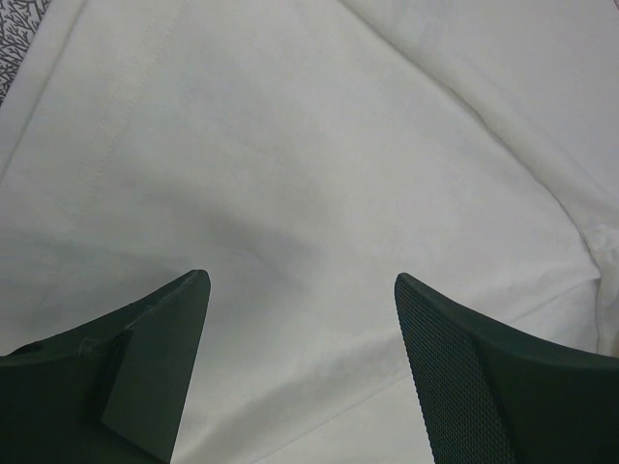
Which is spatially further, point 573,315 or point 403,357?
point 573,315

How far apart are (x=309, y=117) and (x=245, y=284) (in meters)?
0.082

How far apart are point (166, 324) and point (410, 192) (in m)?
0.149

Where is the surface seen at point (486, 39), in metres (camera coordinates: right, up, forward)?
(0.100, 0.106, 0.203)

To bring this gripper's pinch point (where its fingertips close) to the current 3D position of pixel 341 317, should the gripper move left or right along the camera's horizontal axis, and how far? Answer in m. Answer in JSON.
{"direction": "right", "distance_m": 0.024}

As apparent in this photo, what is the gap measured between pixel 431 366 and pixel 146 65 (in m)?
0.139

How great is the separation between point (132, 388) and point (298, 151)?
11.9 centimetres

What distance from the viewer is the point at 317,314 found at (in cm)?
20.3

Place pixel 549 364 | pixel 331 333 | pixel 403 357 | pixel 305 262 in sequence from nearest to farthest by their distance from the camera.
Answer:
1. pixel 549 364
2. pixel 305 262
3. pixel 331 333
4. pixel 403 357

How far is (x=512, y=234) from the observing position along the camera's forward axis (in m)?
0.257

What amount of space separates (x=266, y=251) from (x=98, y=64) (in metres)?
0.099

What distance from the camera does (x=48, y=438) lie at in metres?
0.062

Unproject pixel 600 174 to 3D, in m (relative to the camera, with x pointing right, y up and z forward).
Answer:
(0.228, 0.047, 0.287)

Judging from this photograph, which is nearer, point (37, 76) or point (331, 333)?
point (37, 76)

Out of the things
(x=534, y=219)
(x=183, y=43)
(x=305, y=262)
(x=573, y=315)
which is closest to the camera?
(x=183, y=43)

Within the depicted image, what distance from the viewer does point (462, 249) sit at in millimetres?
240

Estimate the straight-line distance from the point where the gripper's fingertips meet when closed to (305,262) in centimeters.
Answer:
4.1

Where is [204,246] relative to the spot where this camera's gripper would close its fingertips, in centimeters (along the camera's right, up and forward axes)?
(-4.1, 1.3, 1.6)

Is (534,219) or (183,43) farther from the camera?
(534,219)

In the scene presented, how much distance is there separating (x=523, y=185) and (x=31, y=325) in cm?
28.0

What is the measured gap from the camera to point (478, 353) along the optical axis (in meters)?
0.077

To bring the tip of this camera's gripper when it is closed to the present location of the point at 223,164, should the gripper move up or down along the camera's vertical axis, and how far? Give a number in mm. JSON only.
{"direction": "up", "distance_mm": 48}

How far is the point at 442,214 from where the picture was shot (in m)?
0.224

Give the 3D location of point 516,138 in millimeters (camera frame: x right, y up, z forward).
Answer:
(133, 60, 233)

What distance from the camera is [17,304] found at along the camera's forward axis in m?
0.139

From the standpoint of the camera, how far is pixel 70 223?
140mm

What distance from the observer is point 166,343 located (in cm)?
10.7
